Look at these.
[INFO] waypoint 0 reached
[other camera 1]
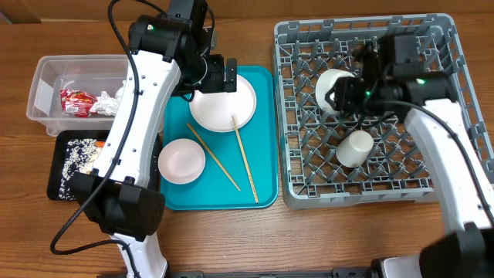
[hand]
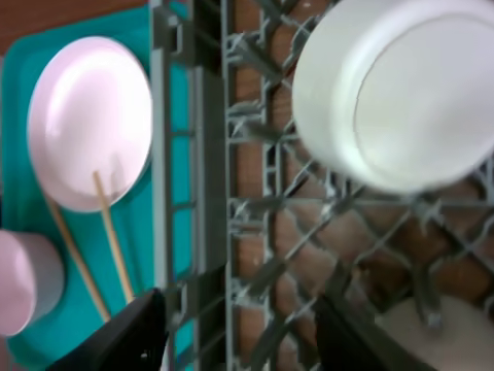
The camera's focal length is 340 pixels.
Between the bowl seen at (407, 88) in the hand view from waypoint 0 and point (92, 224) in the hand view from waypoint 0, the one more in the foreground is the bowl seen at (407, 88) in the hand view from waypoint 0.
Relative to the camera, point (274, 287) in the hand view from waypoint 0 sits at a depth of 28.9 centimetres.
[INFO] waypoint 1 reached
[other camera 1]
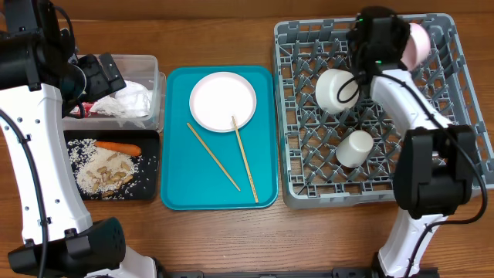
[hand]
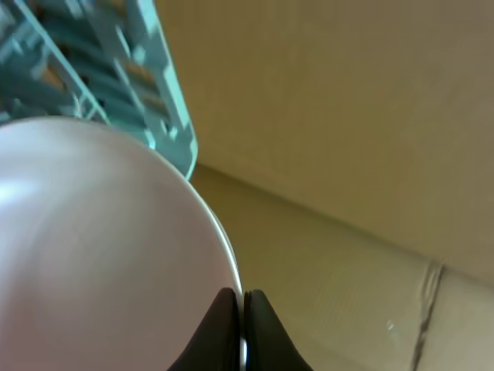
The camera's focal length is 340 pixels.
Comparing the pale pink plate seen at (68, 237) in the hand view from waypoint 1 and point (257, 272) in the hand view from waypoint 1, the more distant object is point (257, 272) in the hand view from waypoint 1.
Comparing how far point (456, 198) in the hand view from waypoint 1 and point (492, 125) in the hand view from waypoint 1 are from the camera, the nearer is point (492, 125) in the hand view from waypoint 1.
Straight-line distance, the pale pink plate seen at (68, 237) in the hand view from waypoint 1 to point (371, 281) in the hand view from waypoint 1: 50.6 centimetres.
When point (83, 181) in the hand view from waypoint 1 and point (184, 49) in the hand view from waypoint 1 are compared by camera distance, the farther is point (184, 49) in the hand view from waypoint 1.
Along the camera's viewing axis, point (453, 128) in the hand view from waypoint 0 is 16.2 centimetres out.
